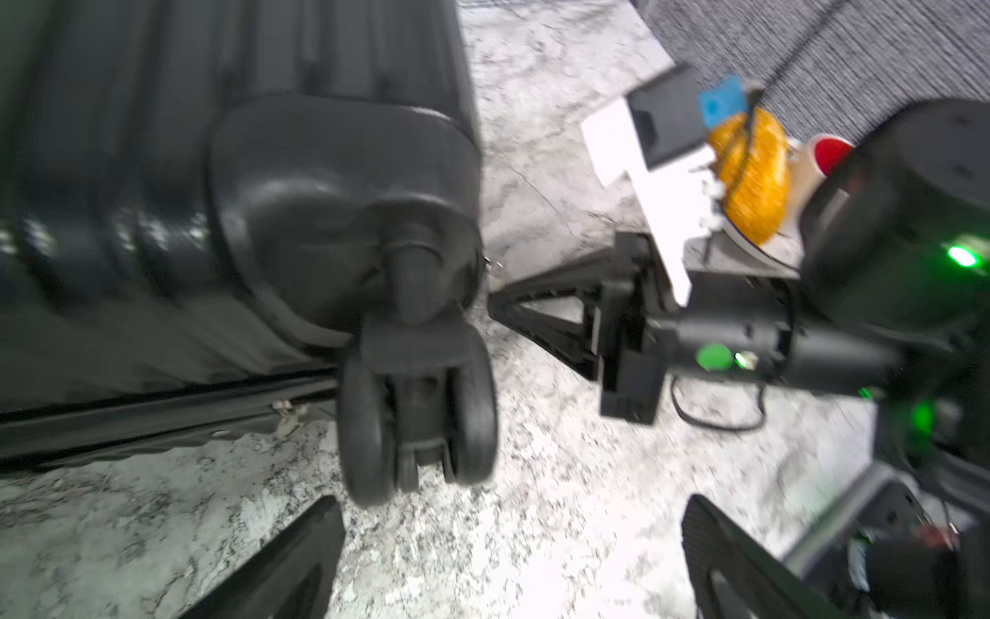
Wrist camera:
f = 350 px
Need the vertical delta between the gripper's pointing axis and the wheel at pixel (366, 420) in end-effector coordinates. up: 2.4 centimeters
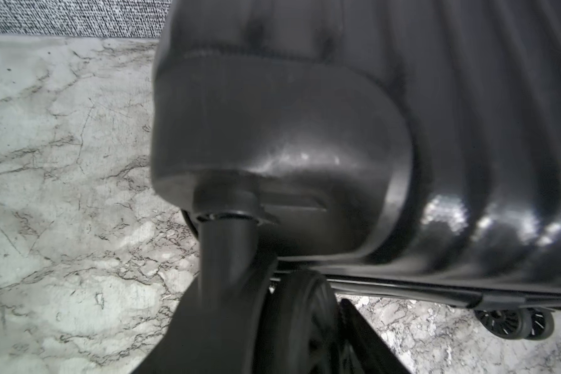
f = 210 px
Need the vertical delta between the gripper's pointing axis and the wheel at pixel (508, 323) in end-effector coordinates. down: 15.0 centimeters
